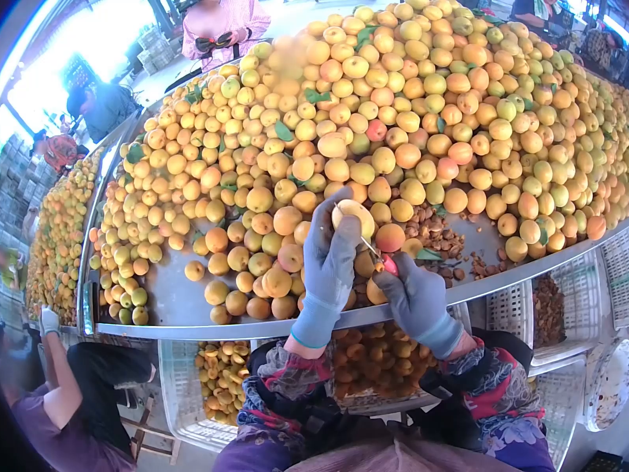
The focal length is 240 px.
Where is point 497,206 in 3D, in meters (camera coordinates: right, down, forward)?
(0.348, -0.059, 0.364)

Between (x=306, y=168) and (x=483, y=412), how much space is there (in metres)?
0.478

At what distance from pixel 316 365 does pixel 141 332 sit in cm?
41.4

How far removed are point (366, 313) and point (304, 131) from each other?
1.191ft

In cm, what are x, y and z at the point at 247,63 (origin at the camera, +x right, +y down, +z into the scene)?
(-15.9, -38.1, 42.2)

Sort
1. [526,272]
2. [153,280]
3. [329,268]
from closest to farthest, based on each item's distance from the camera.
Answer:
1. [329,268]
2. [526,272]
3. [153,280]

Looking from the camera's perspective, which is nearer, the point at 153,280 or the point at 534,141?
the point at 534,141

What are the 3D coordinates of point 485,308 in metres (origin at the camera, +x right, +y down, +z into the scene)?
(0.590, 0.256, 0.658)

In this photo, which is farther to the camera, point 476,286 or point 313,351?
point 476,286

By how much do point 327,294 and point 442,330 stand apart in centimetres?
14.7

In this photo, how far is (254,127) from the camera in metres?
0.476

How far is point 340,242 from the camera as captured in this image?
234mm

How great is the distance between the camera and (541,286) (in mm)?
576

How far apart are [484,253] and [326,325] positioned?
1.099 ft

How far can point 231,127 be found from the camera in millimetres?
499

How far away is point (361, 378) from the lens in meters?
0.533

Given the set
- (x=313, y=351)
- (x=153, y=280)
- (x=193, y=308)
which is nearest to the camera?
(x=313, y=351)

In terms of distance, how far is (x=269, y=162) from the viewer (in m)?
0.450

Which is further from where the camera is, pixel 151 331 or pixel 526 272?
pixel 151 331

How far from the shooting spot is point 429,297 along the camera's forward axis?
237mm

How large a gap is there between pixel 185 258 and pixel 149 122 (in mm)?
384

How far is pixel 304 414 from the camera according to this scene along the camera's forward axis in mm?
253

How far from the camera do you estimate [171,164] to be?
511 mm
